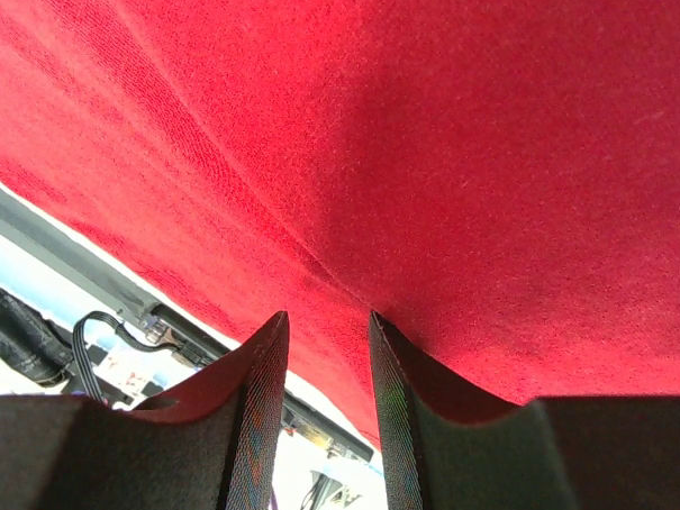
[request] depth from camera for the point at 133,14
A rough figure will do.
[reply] 9 cm
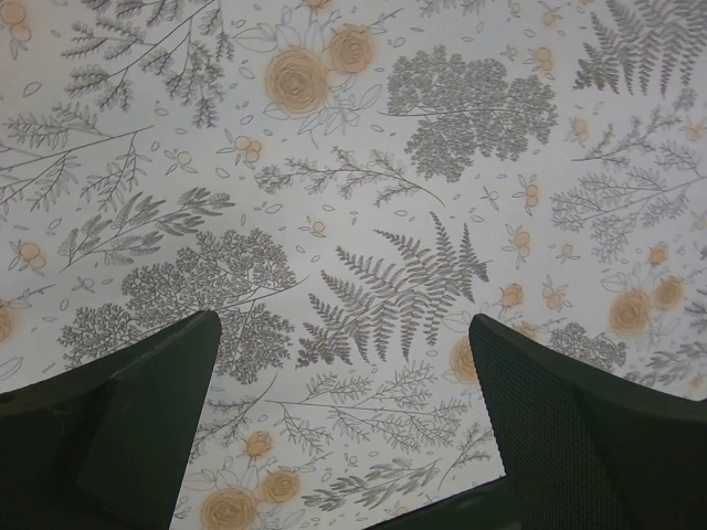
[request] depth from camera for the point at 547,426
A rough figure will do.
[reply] 9 cm
